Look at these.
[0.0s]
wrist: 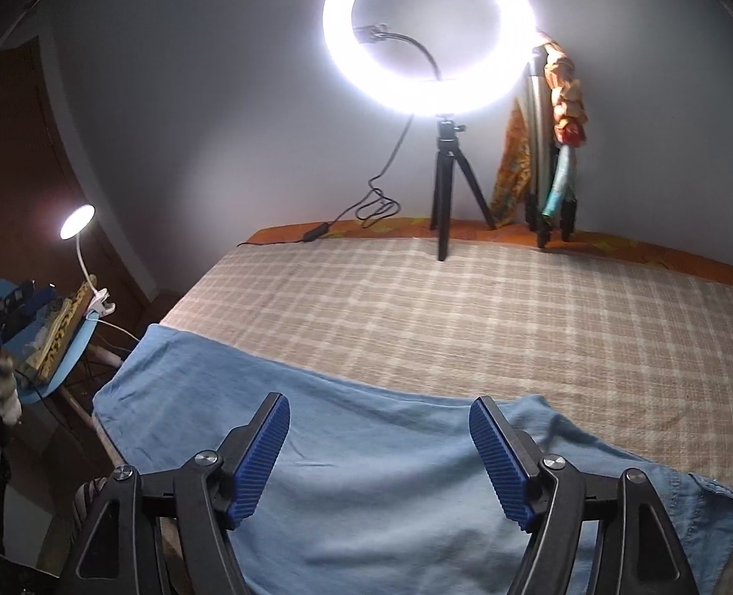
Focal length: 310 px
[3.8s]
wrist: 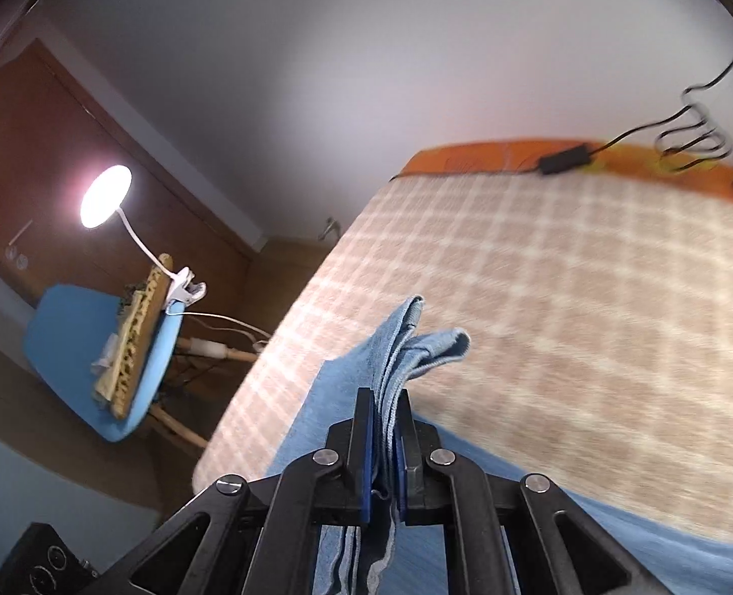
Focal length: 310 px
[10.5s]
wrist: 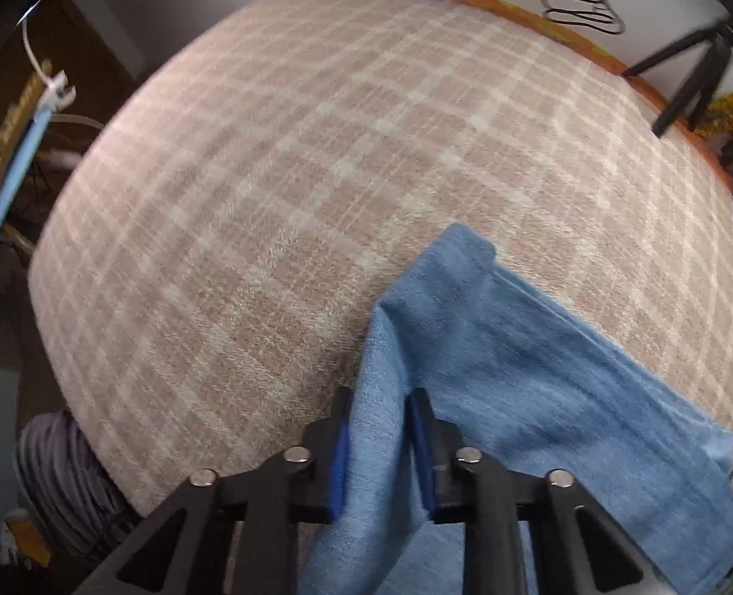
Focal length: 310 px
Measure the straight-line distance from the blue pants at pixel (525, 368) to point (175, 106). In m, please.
0.356
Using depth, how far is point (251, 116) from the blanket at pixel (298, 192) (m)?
0.093
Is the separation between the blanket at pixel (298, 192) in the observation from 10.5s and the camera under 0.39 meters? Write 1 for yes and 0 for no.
1
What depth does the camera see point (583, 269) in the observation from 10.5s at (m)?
0.142
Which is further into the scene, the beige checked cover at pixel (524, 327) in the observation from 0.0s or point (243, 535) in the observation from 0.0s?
beige checked cover at pixel (524, 327) in the observation from 0.0s
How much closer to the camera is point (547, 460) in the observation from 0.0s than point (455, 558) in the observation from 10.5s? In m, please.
0.034
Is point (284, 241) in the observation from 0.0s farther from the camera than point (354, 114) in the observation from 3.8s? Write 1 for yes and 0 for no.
1
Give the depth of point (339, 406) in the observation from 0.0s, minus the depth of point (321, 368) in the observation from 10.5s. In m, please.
0.154
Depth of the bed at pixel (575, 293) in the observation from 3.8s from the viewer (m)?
0.191
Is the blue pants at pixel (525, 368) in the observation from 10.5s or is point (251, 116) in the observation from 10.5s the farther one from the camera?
point (251, 116) in the observation from 10.5s
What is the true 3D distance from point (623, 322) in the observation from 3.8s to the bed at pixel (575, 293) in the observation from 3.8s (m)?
0.044
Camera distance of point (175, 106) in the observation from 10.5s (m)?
0.221
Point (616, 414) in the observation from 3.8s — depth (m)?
0.130
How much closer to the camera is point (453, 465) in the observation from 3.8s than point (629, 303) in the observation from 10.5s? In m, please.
0.066
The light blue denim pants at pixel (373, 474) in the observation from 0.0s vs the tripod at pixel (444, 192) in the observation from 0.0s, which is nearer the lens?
light blue denim pants
